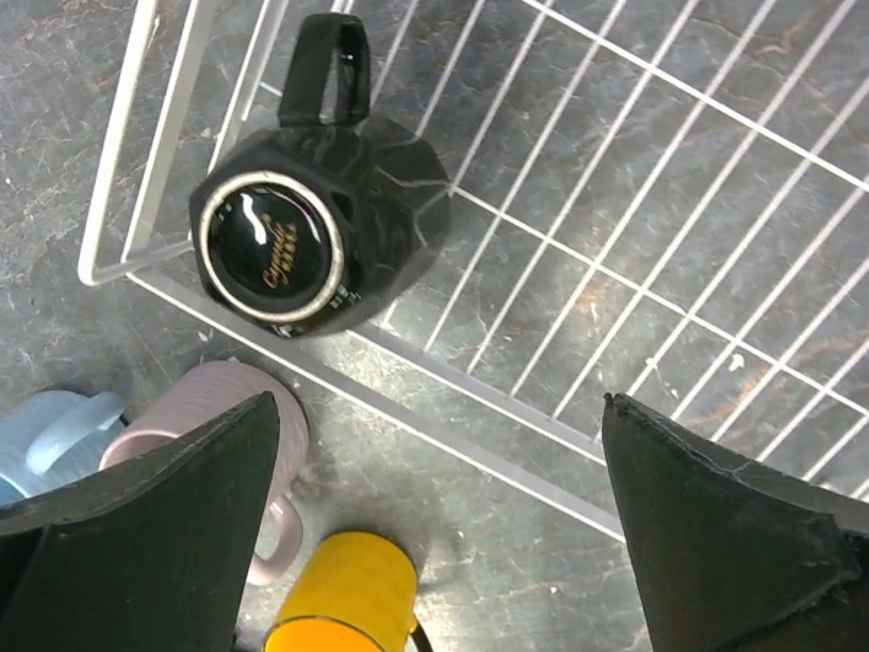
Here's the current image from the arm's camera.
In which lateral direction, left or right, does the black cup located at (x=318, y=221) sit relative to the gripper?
left
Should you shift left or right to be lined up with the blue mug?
left
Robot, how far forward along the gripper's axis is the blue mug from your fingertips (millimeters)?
87
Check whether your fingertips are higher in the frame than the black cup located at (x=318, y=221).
no
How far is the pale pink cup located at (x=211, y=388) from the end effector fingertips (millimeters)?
238
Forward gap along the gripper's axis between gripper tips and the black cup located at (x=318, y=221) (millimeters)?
57
